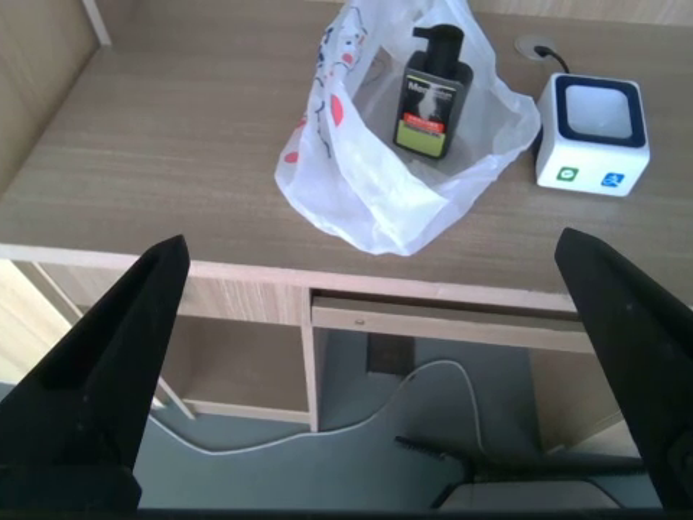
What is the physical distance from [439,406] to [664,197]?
0.68 meters

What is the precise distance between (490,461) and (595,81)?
771 millimetres

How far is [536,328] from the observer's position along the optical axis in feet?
1.69

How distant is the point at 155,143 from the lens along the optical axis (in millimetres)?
513

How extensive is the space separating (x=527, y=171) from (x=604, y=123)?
0.265 feet

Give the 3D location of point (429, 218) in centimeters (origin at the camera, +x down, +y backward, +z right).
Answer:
(-3.3, -39.4, 6.6)

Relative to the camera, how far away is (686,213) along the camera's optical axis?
0.50m

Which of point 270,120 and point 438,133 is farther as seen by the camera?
point 270,120

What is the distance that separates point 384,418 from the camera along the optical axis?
40.86 inches

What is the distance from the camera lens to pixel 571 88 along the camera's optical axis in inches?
19.66

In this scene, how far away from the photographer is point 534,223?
1.570ft

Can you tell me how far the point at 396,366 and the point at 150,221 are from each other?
0.77 metres

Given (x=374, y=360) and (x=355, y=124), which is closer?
(x=355, y=124)

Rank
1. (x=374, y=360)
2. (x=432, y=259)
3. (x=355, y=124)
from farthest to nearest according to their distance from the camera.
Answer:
(x=374, y=360)
(x=432, y=259)
(x=355, y=124)

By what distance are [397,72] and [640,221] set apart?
1.012ft

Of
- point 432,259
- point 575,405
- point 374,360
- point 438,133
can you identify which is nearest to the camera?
point 432,259

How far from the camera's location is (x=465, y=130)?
0.52m

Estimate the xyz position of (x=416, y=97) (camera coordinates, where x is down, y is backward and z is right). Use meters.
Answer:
(-0.155, -0.468, 0.066)

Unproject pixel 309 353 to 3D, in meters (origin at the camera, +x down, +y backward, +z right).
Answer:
(0.129, -0.663, -0.053)

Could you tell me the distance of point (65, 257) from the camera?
1.436ft

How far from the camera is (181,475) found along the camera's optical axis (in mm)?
954

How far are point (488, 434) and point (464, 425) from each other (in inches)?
2.05

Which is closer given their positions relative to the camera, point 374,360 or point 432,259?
point 432,259
